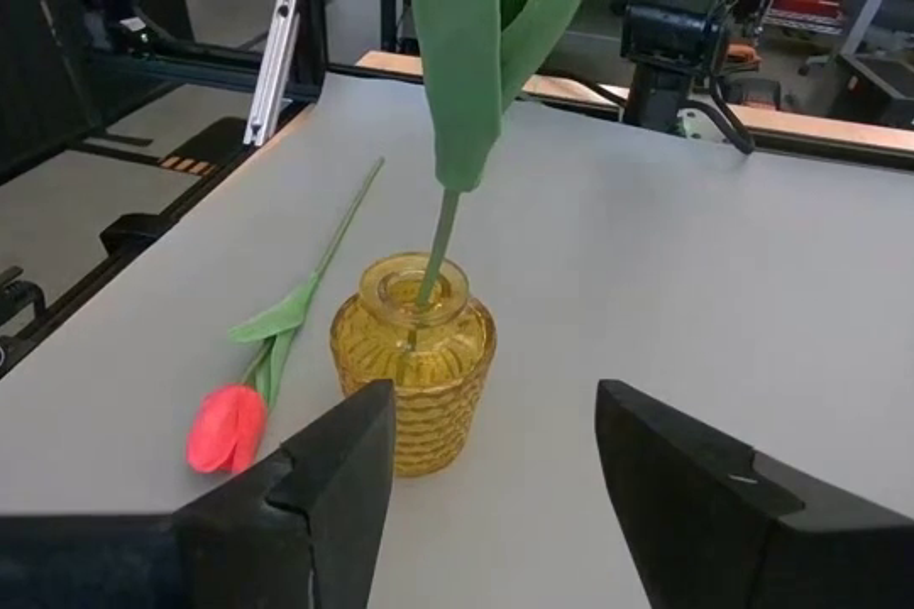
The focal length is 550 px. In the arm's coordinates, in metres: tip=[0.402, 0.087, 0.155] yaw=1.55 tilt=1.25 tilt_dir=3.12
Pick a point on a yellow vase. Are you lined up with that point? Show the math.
Yellow vase: at (427, 347)
Going straight down, the gripper lands: below the picture
Error right in the picture ≈ -0.017 m
Error up in the picture ≈ 0.087 m
Picture right, in the arm's axes = (cos(yaw), sin(yaw)) = (cos(1.55), sin(1.55)) = (0.021, 1.000)
Picture up, in the arm's axes = (-sin(yaw), cos(yaw)) = (-1.000, 0.021)
Move = error right × picture right + error up × picture up = -0.017 × (0.021, 1.000) + 0.087 × (-1.000, 0.021) = (-0.087, -0.015) m
Goal = tip + move = (0.402, 0.087) + (-0.087, -0.015) = (0.315, 0.072) m
Length of the move = √((-0.087)² + (-0.015)²) = 0.088 m
Lined up (within 0.02 m)? 0.088 ≥ 0.02, so no
